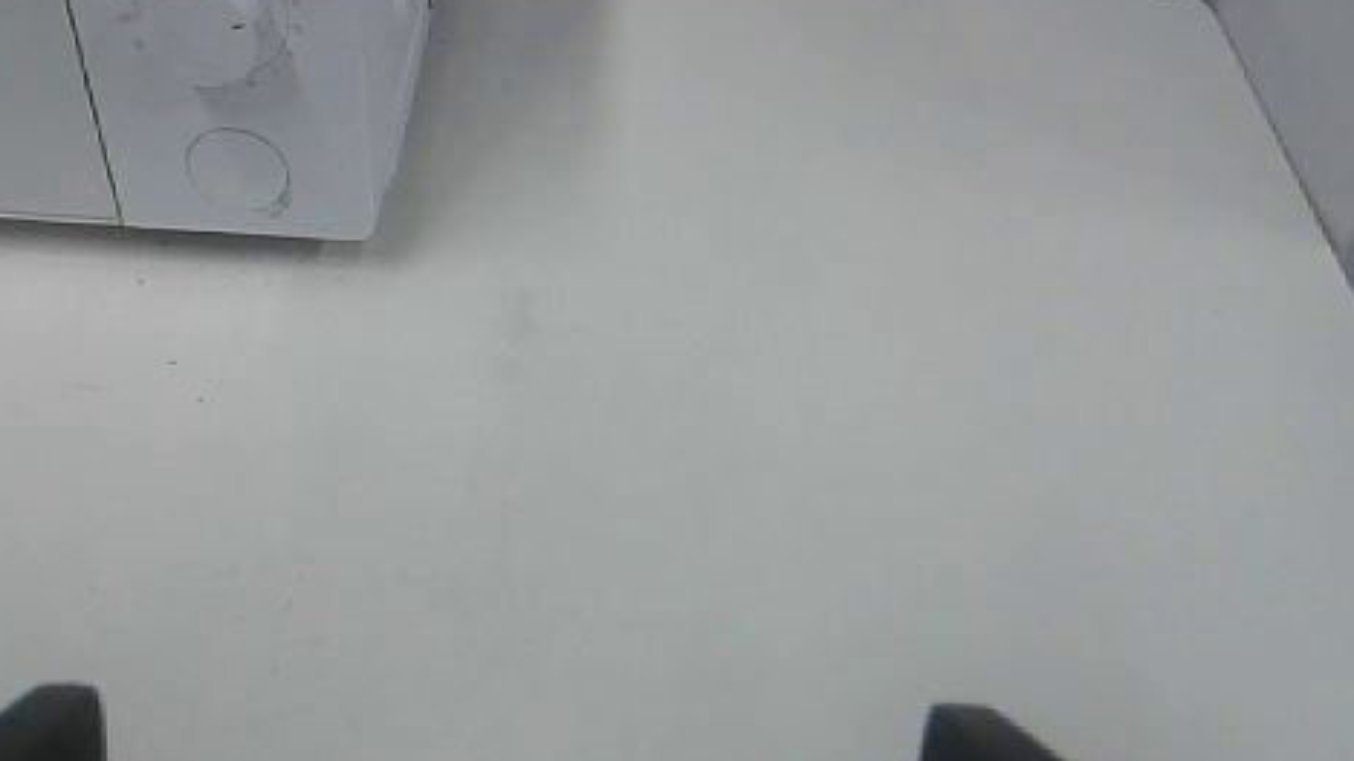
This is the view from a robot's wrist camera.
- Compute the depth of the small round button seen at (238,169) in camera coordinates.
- around 49 cm
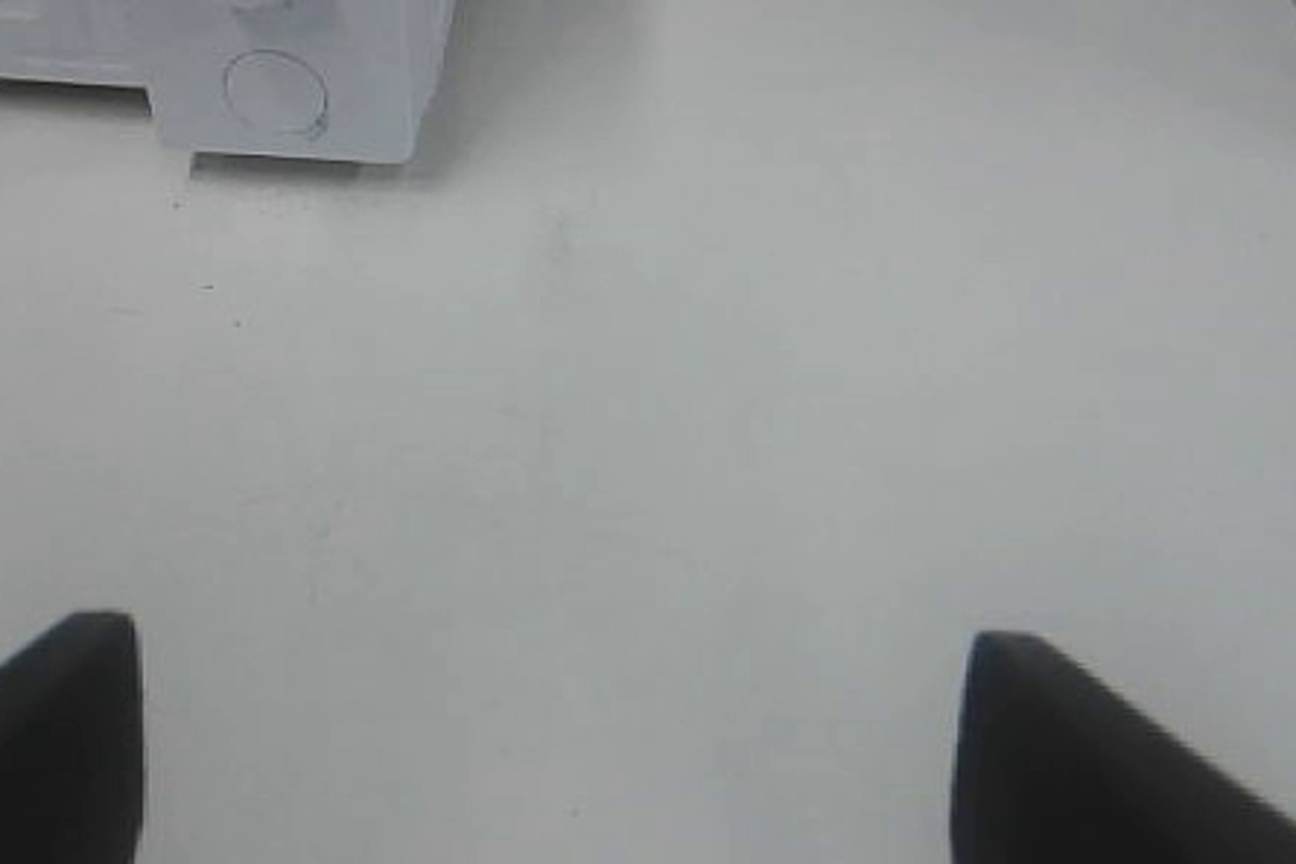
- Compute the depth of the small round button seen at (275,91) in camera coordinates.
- around 49 cm
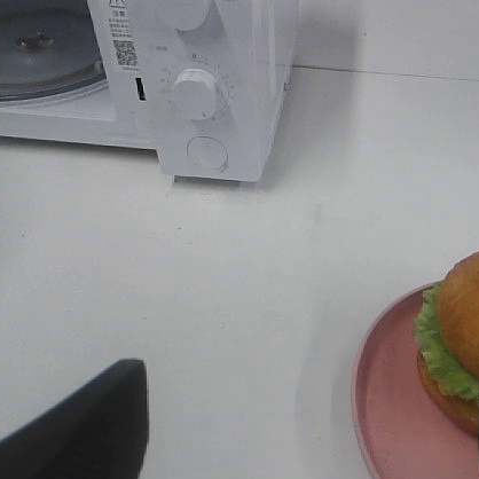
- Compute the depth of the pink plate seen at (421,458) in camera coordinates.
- around 35 cm
